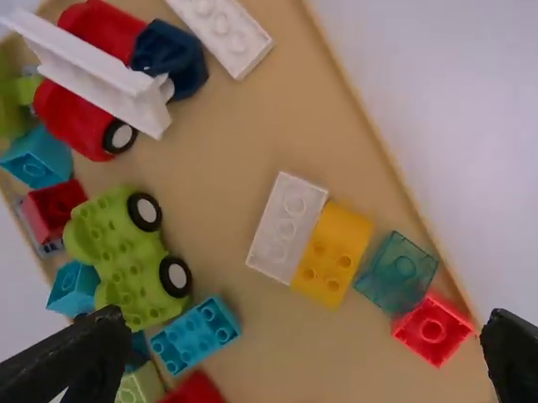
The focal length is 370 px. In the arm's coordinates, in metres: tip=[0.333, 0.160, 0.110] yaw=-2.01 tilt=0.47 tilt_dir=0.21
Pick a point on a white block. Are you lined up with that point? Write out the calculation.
White block: at (287, 226)
Where the gripper would land: (365, 239)
Gap right in the picture: about -0.048 m
Gap up in the picture: about 0.004 m
Picture right, in the arm's axes = (cos(yaw), sin(yaw)) = (cos(-2.01), sin(-2.01)) = (-0.425, -0.905)
Picture up, in the arm's axes = (-sin(yaw), cos(yaw)) = (0.905, -0.425)
Move = gap right * picture right + gap up * picture up = -0.048 * (-0.425, -0.905) + 0.004 * (0.905, -0.425) = (0.024, 0.042) m
New position = tip + move = (0.333, 0.160) + (0.024, 0.042) = (0.357, 0.202) m
Length of the move = sqrt(0.024^2 + 0.042^2) = 0.048 m
Lined up (within 0.02 m)? 0.048 >= 0.02, so no
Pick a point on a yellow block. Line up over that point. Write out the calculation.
Yellow block: at (334, 253)
Where the gripper would land: (365, 239)
Gap right in the picture: about -0.018 m
Gap up in the picture: about -0.009 m
Picture right, in the arm's axes = (cos(yaw), sin(yaw)) = (cos(-2.01), sin(-2.01)) = (-0.425, -0.905)
Picture up, in the arm's axes = (-sin(yaw), cos(yaw)) = (0.905, -0.425)
Move = gap right * picture right + gap up * picture up = -0.018 * (-0.425, -0.905) + (-0.009) * (0.905, -0.425) = (0.000, 0.020) m
New position = tip + move = (0.333, 0.160) + (0.000, 0.020) = (0.333, 0.180) m
Length of the move = sqrt(0.000^2 + 0.020^2) = 0.02000 m
Lined up already (within 0.02 m)? 0.02000 >= 0.02, so no
